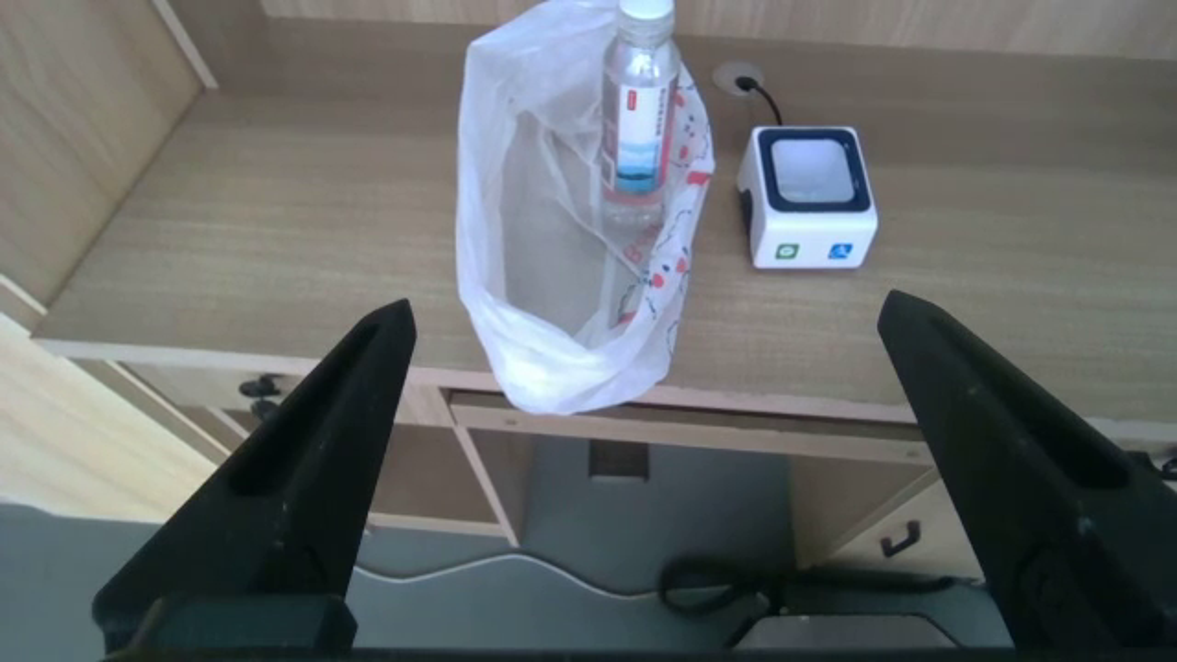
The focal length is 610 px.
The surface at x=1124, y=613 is 13.1 inches above the countertop.
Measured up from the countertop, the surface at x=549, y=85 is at 2.4 inches.
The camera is 16.1 inches above the countertop.
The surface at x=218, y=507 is 13.0 inches above the countertop.
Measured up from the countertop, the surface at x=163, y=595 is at 13.2 inches.
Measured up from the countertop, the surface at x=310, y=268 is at 0.0 inches.
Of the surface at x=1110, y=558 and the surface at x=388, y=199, the surface at x=388, y=199 is lower.
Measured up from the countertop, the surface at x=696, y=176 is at 3.0 inches.
